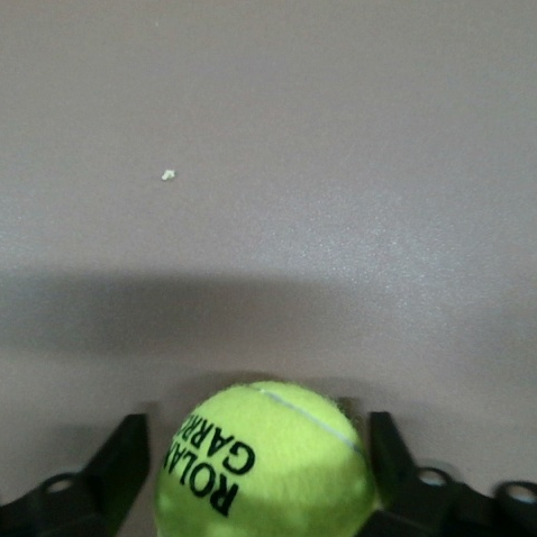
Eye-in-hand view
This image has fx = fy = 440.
The yellow-green tennis ball at pixel (263, 466) within 0.02 metres of the fingers' ends?
(A) Yes (B) No
Answer:
B
